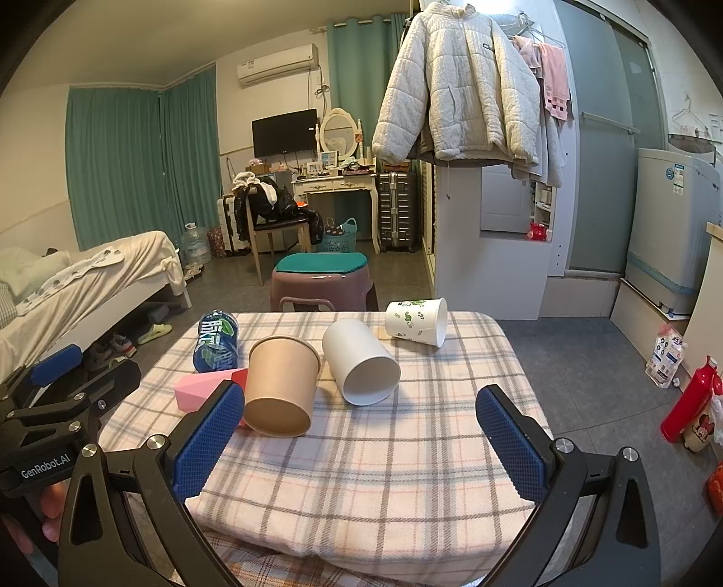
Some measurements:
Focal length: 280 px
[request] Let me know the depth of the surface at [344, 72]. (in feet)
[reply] 7
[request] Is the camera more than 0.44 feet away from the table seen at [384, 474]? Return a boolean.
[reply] true
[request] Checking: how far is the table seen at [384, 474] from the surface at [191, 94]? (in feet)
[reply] 14
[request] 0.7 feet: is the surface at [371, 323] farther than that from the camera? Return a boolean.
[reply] true
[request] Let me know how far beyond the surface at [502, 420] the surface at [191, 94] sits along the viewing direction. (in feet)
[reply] 7
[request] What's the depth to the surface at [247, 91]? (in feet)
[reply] 7
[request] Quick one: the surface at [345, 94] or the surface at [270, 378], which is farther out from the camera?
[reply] surface at [345, 94]
